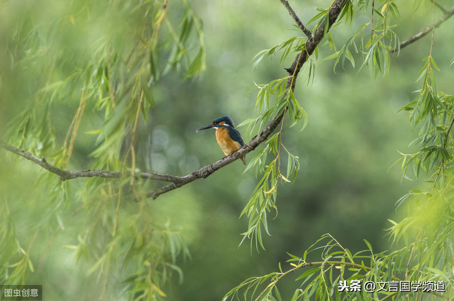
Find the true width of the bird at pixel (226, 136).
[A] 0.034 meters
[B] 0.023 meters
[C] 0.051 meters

[C] 0.051 meters

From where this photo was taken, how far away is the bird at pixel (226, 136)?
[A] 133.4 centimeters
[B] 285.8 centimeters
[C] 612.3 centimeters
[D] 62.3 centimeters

[A] 133.4 centimeters

